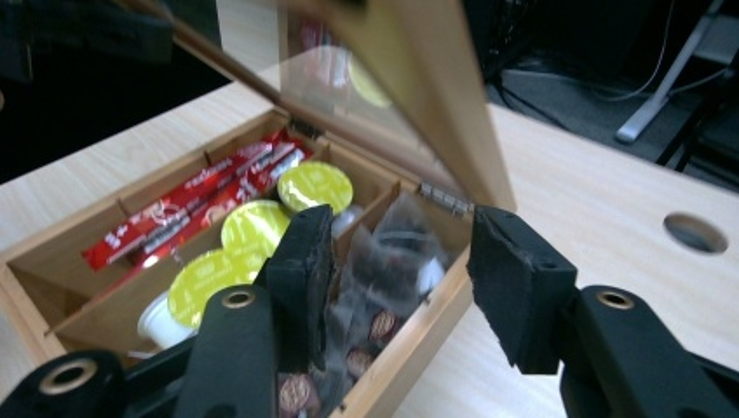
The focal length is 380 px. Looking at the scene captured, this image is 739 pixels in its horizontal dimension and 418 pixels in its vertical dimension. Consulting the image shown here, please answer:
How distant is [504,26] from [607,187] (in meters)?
1.593

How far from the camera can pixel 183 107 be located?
0.483m

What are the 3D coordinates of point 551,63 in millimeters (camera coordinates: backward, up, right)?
(-2003, 772, 972)

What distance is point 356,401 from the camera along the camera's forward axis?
0.559 ft

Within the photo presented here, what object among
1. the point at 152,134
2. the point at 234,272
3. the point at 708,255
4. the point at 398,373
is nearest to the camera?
the point at 398,373

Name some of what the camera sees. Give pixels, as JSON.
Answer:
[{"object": "lid", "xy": [410, 105]}]

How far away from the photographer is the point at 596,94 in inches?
70.77

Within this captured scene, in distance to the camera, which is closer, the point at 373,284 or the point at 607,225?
the point at 373,284

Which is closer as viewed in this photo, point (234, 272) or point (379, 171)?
point (234, 272)

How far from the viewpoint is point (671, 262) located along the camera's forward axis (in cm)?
32.2

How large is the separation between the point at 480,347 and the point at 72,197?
0.396 m

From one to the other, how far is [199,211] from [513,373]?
0.783 ft

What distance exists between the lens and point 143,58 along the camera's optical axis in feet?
0.728

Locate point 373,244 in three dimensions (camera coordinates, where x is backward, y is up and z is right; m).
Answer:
(-0.229, -0.022, 0.003)

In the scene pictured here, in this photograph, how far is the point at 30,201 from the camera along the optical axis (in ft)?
1.187

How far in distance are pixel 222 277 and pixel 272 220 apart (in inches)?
2.22

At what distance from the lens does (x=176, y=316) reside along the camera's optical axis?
19.5 centimetres

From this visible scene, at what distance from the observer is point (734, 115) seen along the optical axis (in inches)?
35.15
